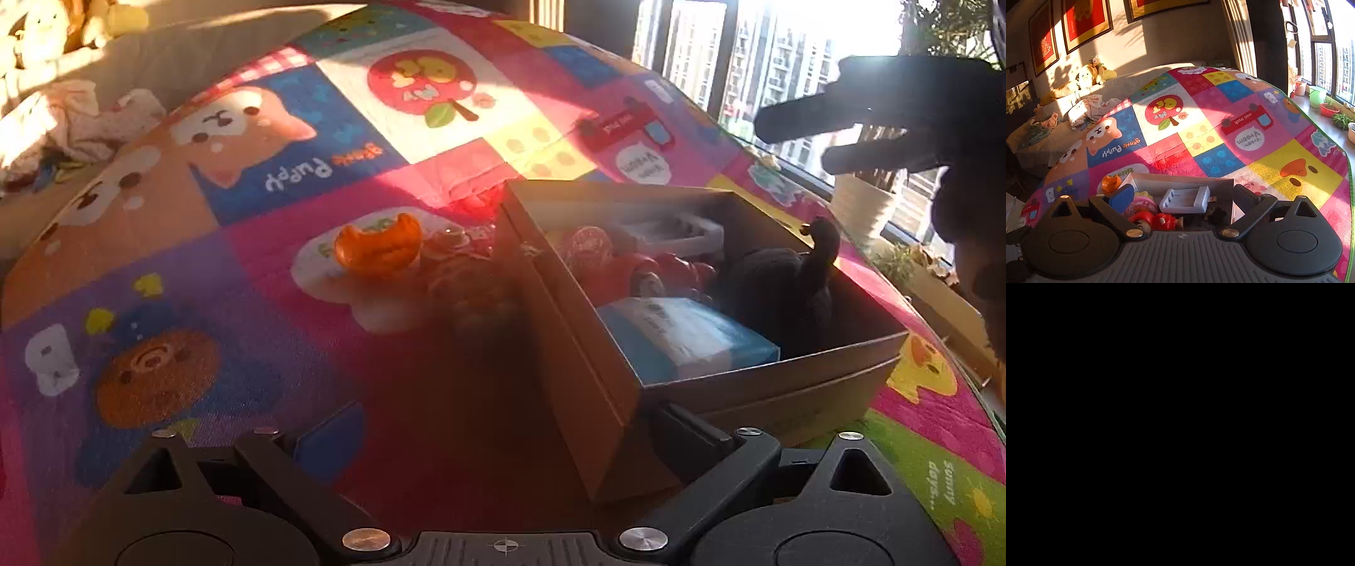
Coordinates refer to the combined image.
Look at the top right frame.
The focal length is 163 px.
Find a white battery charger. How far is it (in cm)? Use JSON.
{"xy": [1186, 200], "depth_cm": 25.2}
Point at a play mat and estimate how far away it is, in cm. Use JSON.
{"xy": [1224, 135], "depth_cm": 44.6}
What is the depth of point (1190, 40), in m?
1.134
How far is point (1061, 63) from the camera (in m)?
1.389
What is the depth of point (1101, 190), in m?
0.363
